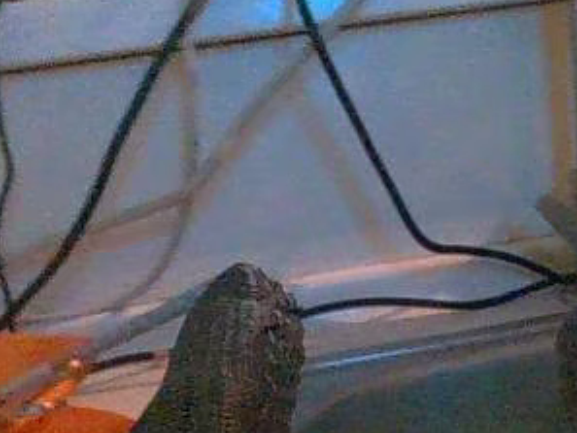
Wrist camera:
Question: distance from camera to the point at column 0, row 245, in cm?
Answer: Roughly 51.2 cm.

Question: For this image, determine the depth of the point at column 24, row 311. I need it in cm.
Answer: That's 52.0 cm.

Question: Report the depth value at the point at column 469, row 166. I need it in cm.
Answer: It's about 52.9 cm away.

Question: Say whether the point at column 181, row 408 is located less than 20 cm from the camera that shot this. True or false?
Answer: true

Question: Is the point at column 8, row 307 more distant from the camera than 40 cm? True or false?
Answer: true

